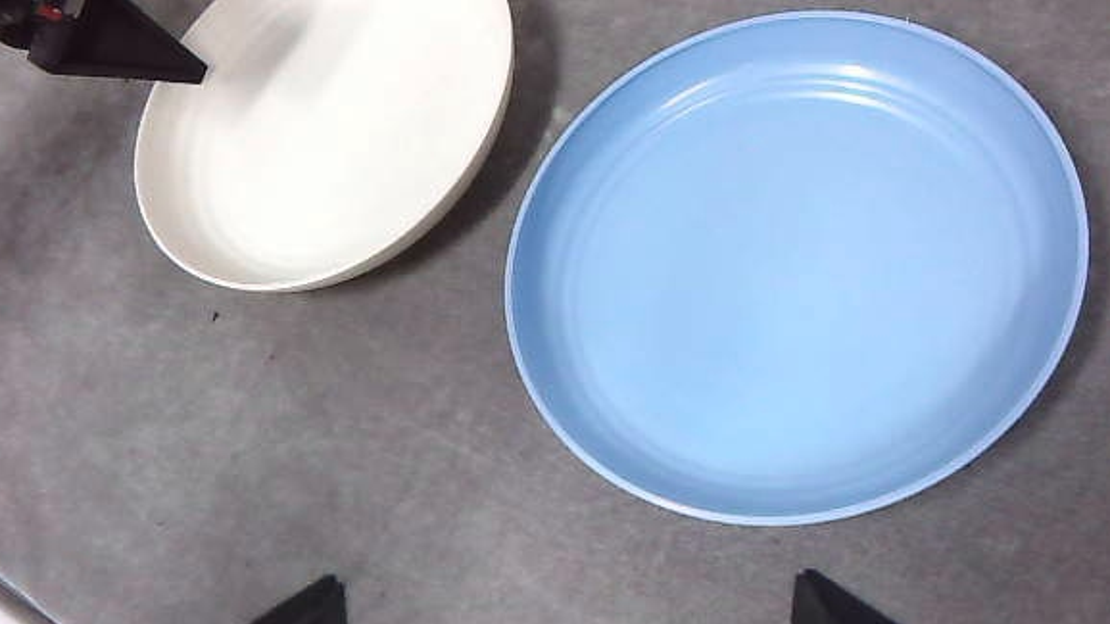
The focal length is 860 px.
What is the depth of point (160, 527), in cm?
38.5
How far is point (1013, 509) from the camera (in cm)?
28.0
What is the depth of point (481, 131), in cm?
37.0
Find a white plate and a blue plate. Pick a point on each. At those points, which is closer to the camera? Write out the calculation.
White plate: pixel (342, 120), depth: about 42.4 cm
Blue plate: pixel (797, 262), depth: about 32.6 cm
Depths: 32.6 < 42.4
Closer: blue plate
